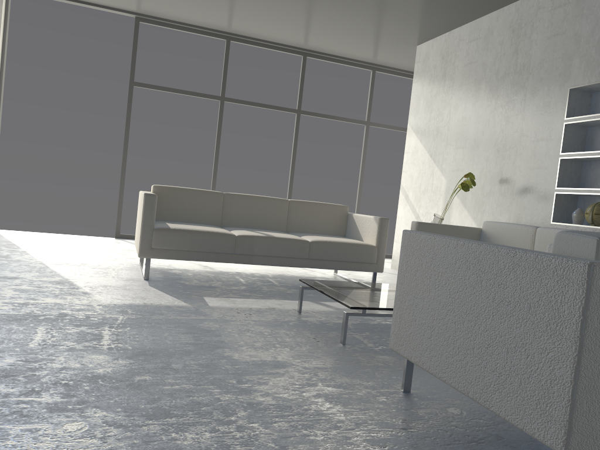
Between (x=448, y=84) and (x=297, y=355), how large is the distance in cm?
383

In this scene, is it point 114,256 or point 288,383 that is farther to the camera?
point 114,256

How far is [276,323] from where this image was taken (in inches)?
107

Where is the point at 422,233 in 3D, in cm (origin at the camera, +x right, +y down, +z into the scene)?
(41, 3, 175)

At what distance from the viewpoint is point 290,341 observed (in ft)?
7.94

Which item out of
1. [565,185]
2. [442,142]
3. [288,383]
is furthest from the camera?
[442,142]

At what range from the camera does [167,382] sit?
1.75 metres

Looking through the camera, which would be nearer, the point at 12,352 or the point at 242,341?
the point at 12,352

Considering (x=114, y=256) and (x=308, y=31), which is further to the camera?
(x=308, y=31)

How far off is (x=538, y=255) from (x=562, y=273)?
0.09 meters

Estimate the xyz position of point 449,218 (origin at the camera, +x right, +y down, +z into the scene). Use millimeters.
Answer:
(1421, -59, 4952)

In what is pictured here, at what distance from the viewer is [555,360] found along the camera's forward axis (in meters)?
1.19

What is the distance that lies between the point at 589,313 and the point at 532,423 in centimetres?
31

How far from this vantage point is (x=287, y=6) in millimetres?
5007

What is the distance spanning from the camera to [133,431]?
1381mm

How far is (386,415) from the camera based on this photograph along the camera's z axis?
5.50ft

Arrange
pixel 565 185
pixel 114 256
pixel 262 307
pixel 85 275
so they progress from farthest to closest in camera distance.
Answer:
pixel 114 256 → pixel 565 185 → pixel 85 275 → pixel 262 307

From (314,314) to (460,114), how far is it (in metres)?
2.84

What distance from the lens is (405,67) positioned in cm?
671

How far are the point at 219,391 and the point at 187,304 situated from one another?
4.19 feet

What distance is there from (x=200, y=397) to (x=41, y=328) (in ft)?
3.14

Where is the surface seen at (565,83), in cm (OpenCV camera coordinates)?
(193, -103, 378)

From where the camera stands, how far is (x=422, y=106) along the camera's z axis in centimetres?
557
